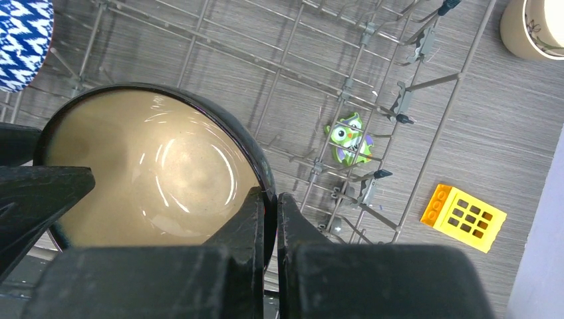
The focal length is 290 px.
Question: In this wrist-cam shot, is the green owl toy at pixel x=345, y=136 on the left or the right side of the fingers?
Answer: right

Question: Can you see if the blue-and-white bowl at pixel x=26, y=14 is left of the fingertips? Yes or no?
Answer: yes

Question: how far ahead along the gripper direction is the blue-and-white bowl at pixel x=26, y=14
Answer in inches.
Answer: around 7.2 in

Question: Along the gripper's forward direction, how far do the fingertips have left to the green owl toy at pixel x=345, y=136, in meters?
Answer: around 0.195 m

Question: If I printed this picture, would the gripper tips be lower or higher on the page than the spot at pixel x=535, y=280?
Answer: higher

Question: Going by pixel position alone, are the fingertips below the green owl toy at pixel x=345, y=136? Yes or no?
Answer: yes

